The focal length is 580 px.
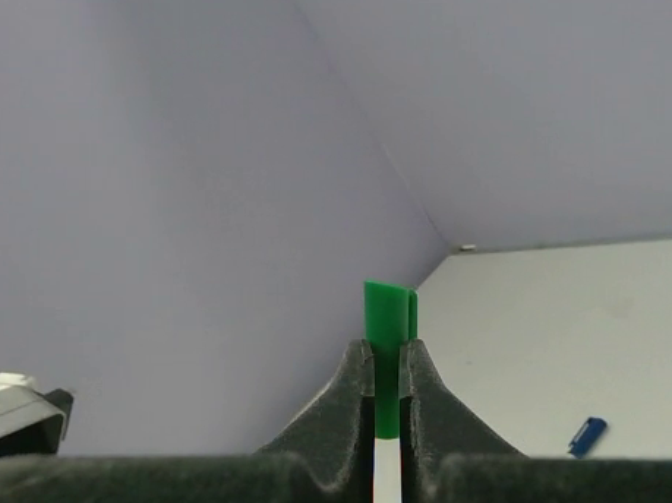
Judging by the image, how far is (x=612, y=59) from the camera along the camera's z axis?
0.569 metres

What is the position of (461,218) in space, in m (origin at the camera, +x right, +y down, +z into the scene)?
(0.197, -0.051, 0.891)

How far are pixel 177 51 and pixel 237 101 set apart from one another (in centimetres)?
9.3

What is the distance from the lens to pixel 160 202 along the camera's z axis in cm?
74.9

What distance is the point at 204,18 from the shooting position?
785mm

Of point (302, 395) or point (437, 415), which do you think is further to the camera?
point (302, 395)

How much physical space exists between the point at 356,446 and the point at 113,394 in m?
0.703

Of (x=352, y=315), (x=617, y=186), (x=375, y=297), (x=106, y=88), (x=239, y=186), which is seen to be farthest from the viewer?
(x=352, y=315)

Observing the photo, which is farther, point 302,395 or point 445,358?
point 302,395

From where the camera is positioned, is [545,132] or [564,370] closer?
[564,370]

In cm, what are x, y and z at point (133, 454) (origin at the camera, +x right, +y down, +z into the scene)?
(-24.9, 25.1, 71.9)

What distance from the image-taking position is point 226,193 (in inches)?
31.15

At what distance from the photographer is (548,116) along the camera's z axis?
2.190 feet

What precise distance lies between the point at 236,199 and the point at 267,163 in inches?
2.72

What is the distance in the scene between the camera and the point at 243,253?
79.9 centimetres

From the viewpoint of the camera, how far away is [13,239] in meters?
0.670

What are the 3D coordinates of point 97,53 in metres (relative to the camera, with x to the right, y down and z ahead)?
(-0.279, -0.232, 0.721)

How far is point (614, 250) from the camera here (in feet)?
2.145

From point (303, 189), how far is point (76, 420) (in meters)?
0.417

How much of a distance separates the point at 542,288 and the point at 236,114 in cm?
46.2

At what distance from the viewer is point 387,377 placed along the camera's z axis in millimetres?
124

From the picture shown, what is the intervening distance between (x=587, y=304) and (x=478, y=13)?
348mm

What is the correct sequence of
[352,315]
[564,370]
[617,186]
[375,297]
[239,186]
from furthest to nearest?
[352,315], [239,186], [617,186], [564,370], [375,297]
